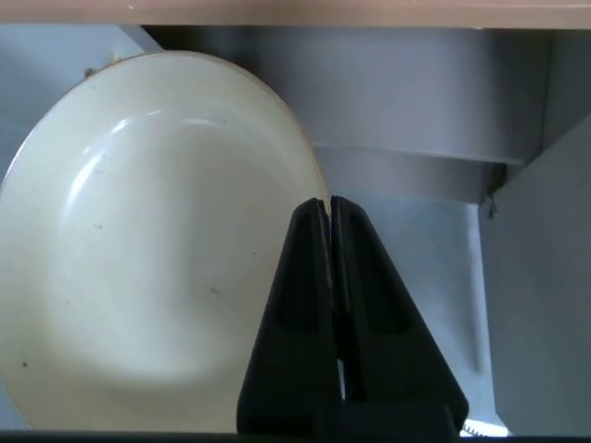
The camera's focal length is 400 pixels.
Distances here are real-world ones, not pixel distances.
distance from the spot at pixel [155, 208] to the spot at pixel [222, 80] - 0.065 metres.
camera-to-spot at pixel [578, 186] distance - 0.376 metres.
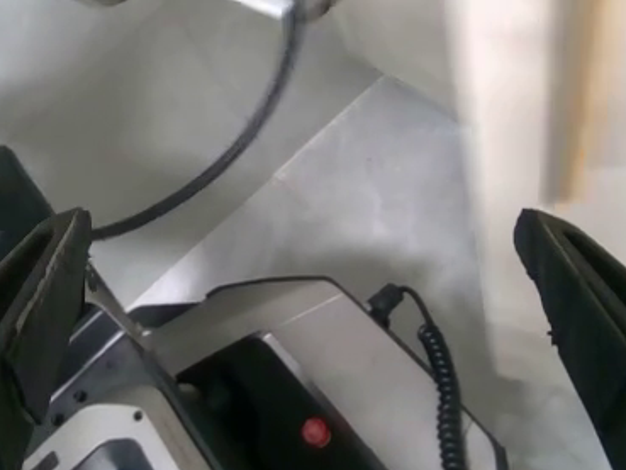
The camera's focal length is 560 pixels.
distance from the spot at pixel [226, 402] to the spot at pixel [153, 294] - 0.388 metres.
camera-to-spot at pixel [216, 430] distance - 0.558 metres.
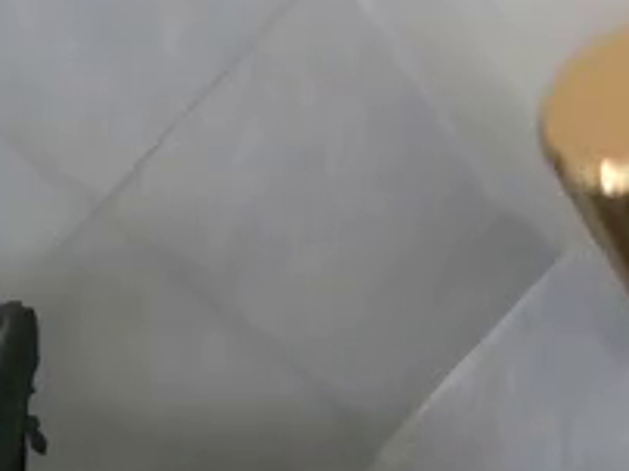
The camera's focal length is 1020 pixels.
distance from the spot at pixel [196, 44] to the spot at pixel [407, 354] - 0.322 metres.
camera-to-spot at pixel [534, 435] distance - 0.809 metres.
